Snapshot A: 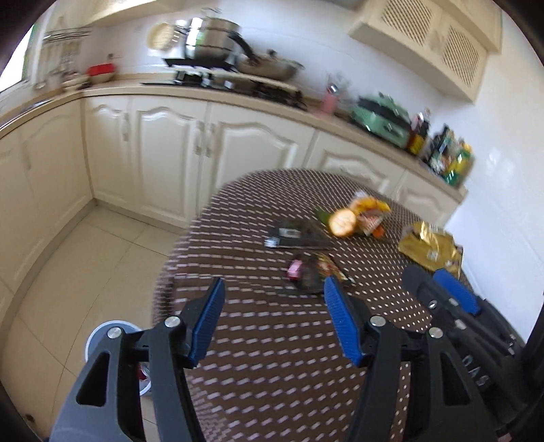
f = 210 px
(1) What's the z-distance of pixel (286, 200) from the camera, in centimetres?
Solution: 32.7 centimeters
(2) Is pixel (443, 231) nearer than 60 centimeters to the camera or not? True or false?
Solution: True
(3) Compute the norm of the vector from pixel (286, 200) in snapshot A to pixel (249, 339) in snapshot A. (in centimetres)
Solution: 22.3 centimeters
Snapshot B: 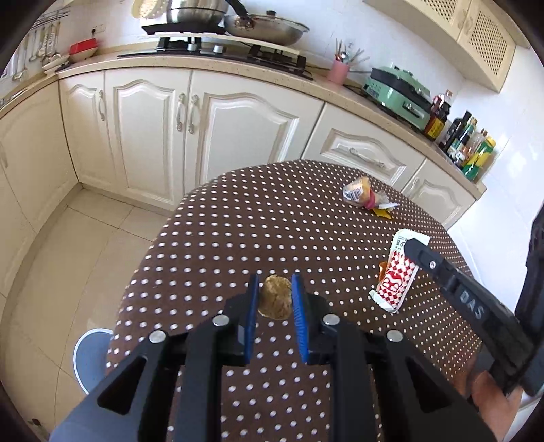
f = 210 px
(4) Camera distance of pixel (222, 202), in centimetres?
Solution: 21.3 centimeters
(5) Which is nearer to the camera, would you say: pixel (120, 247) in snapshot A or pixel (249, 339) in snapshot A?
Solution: Pixel (249, 339) in snapshot A
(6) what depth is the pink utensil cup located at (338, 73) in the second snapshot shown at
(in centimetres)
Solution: 71.4 centimeters
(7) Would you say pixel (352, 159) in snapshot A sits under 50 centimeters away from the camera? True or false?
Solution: False
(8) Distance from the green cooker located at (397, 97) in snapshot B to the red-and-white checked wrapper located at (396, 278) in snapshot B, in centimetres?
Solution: 70.9 centimeters
